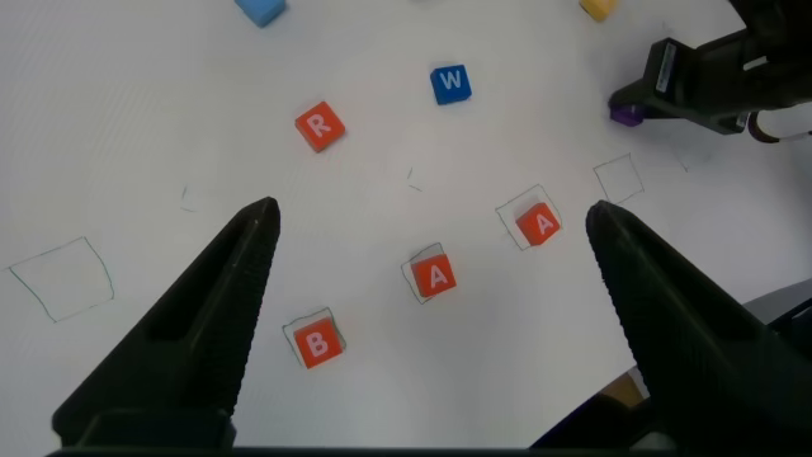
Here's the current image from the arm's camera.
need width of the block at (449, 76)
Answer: Approximately 3 cm.
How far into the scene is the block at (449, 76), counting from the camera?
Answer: Approximately 37 cm.
